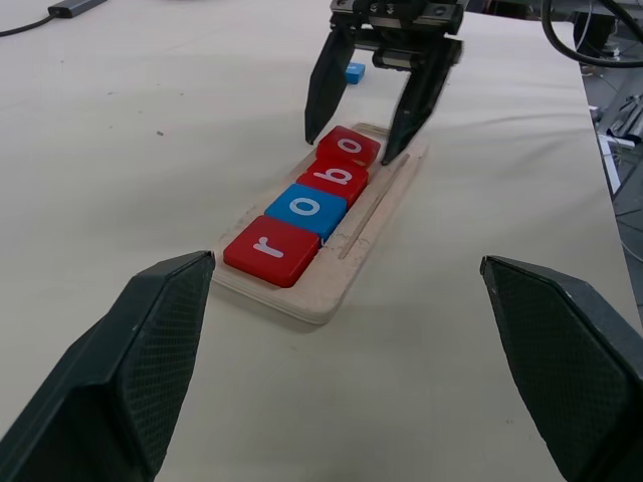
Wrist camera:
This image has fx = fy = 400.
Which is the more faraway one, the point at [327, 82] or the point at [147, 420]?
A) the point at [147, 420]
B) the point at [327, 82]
B)
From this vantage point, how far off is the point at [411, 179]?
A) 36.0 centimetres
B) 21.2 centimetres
B)
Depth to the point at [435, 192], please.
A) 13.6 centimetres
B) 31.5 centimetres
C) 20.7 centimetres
C)
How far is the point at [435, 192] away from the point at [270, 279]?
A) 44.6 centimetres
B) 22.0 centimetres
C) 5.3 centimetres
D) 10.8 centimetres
D)
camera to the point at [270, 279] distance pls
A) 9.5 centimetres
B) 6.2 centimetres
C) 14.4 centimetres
C)
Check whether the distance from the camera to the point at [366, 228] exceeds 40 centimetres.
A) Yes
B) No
B)
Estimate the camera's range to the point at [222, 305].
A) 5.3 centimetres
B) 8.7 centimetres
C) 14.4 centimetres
C)
